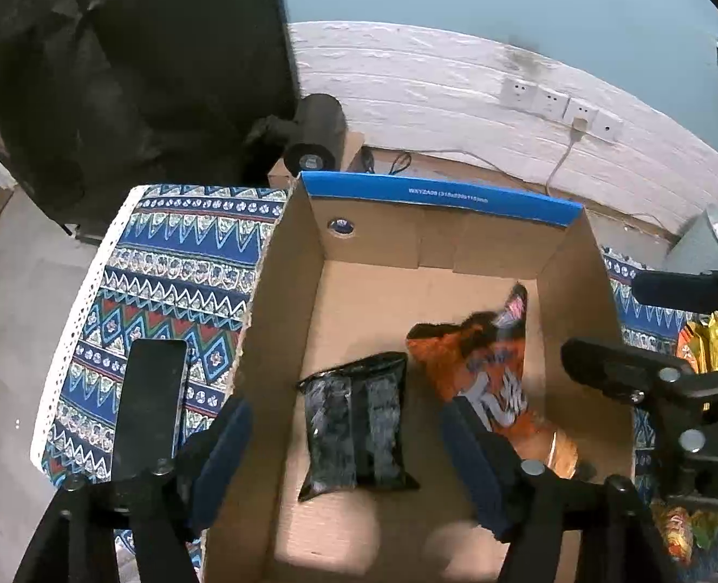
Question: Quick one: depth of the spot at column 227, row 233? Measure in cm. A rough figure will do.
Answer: From the lens, the spot at column 227, row 233 is about 34 cm away.

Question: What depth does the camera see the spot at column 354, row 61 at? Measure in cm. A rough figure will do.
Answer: Seen from the camera, the spot at column 354, row 61 lies at a depth of 67 cm.

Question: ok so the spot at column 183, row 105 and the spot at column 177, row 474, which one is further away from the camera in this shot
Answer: For the spot at column 183, row 105 versus the spot at column 177, row 474, the deeper object is the spot at column 183, row 105.

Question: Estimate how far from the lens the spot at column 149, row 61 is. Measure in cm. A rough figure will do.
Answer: Judging by eye, the spot at column 149, row 61 is 32 cm from the camera.

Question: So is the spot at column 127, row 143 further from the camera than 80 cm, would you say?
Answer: no

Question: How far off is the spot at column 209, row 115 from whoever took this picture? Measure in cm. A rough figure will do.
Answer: Along the camera's viewing axis, the spot at column 209, row 115 is 51 cm out.

